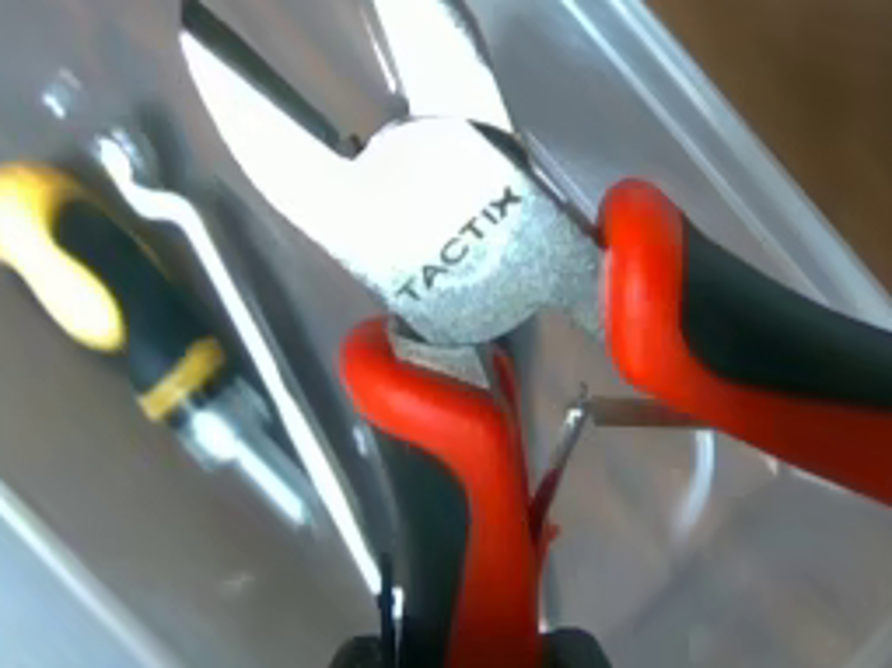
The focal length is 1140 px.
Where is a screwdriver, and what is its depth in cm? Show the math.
Pixel: (57, 239)
Opposite edges: (123, 372), (196, 301)
Size in pixels = √((196 - 123)² + (372 - 301)²) = 102 px
True size ≈ 2.5 cm
Depth = focal length · true size / size in pixels = 1140 · 2.5 / 102 = 27.9 cm
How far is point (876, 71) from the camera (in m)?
0.326
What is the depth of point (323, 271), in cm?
30.3
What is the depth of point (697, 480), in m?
0.318
